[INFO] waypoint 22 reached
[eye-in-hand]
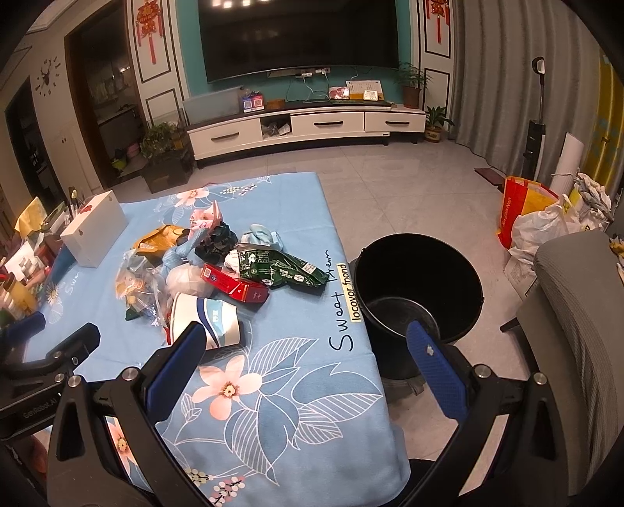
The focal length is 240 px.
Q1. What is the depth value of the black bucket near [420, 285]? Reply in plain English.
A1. Looks like 48.2 centimetres.

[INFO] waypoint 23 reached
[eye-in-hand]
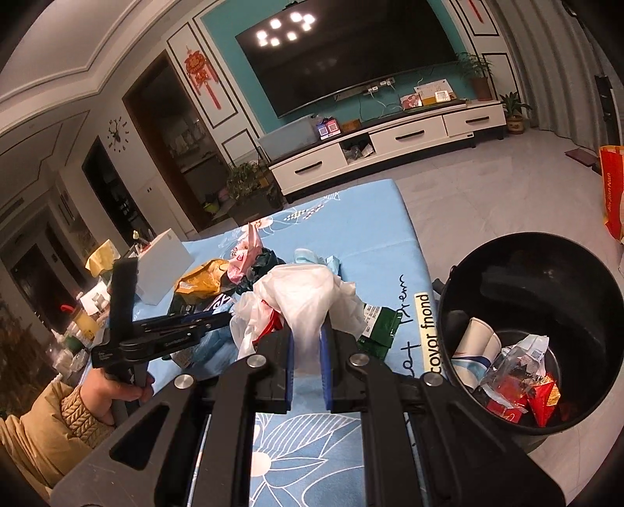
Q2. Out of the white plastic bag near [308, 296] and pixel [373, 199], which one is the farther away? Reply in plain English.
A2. Probably pixel [373, 199].

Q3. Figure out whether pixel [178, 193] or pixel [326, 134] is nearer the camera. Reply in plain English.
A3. Pixel [326, 134] is the nearer one.

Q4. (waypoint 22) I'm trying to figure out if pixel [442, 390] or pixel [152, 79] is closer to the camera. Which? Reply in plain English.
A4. That's pixel [442, 390].

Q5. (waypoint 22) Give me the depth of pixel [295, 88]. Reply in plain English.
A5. It's about 173.6 centimetres away.

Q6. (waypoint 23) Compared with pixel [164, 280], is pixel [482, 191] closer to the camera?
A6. No

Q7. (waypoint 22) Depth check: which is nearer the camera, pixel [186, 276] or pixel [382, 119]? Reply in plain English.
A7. Going with pixel [186, 276].

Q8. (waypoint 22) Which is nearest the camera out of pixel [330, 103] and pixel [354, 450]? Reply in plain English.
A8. Pixel [354, 450], by the look of it.

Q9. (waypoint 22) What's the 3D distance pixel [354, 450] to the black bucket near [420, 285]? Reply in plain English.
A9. I'd say 37.7 centimetres.

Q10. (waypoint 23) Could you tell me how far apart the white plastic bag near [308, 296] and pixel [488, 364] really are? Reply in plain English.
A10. Best guess: 29.2 centimetres.

